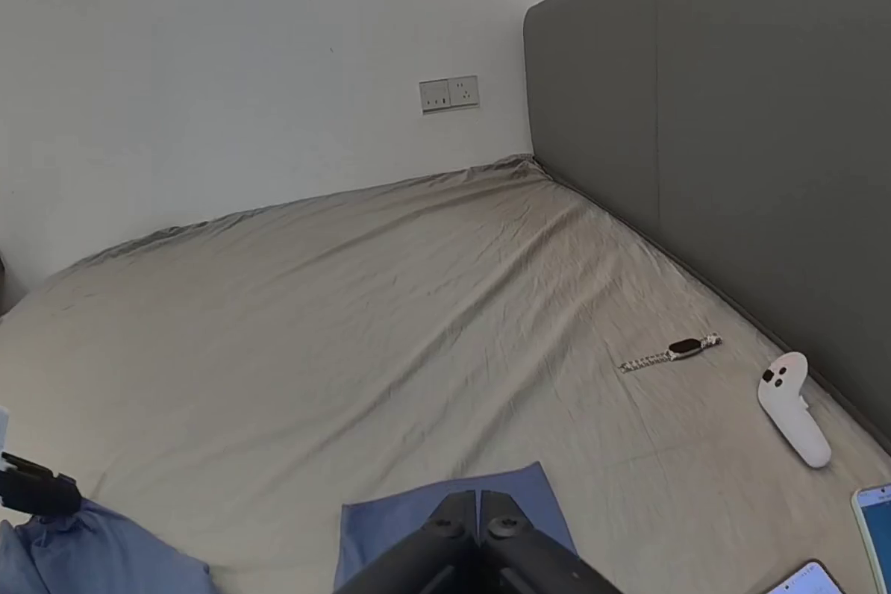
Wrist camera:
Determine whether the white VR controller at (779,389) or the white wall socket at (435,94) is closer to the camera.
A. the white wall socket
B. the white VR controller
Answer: B
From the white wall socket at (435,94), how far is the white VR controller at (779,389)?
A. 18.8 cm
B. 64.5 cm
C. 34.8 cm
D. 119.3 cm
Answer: D
